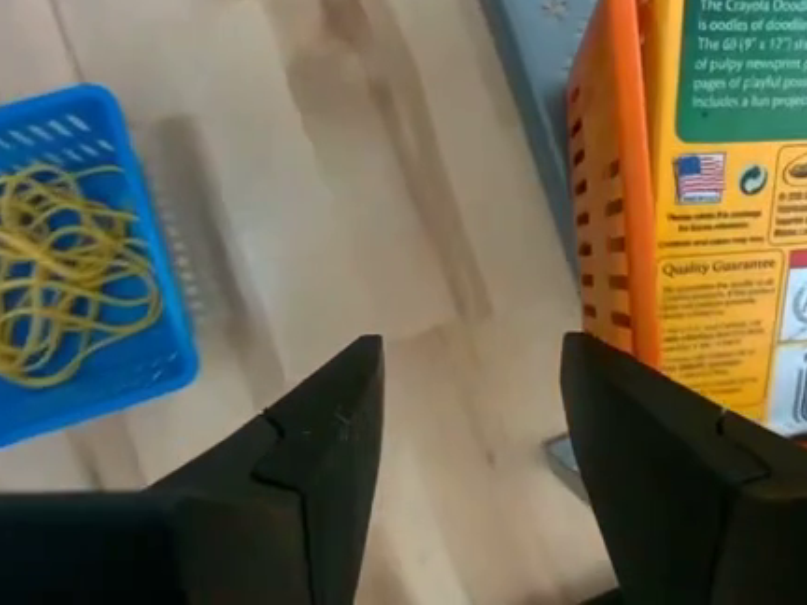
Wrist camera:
How far must the end effector move forward until its tips are level with the yellow-orange box located at (x=806, y=178)?
Options: 11.2 cm | 5.9 cm | 21.2 cm | 3.1 cm
3.1 cm
Need to align with the yellow-orange box located at (x=806, y=178): what's my horizontal and vertical correction?
Options: right 6.9 cm / down 2.8 cm | left 6.9 cm / up 2.8 cm | right 6.9 cm / up 2.8 cm | left 6.9 cm / down 2.8 cm
right 6.9 cm / up 2.8 cm
